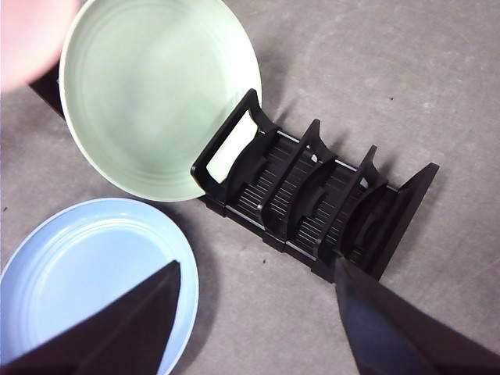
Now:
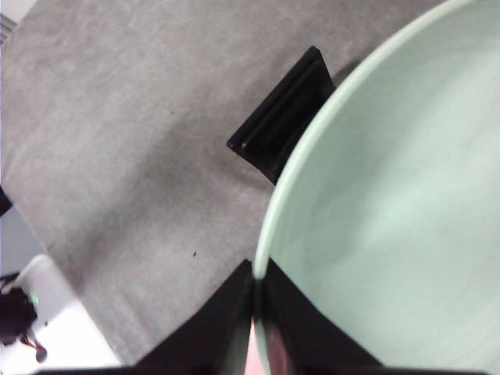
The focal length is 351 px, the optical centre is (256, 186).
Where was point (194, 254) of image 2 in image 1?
[7, 208]
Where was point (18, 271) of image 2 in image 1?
out of view
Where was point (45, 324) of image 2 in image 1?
out of view
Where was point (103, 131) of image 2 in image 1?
out of view
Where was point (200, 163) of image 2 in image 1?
[15, 129]
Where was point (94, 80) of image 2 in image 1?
out of view
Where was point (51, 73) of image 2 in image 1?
out of view
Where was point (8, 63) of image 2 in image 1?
out of view
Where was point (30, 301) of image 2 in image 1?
out of view
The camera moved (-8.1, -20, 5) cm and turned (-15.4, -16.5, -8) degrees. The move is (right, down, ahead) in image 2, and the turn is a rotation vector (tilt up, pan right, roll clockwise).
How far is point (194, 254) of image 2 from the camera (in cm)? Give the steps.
Same point in image 1: (7, 208)
Lens distortion: small
Without the rotation = (7, 208) rotated by (15.4, 16.5, 8) degrees = (137, 91)
Shift in y = 91 - 254 = -163 px
Pixels from centre = 91 - 186 = -95 px
Depth = (focal length · move down - pixels from centre · move ahead) / shift = (351 · (-20) - (-95) · 5) / (-163) = (-7020 - (-475)) / (-163) = -6545 / (-163) = 40.2 cm
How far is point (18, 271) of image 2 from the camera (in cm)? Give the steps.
Same point in image 1: out of view, so can't triangulate
Depth by eye ≈ 47.6 cm
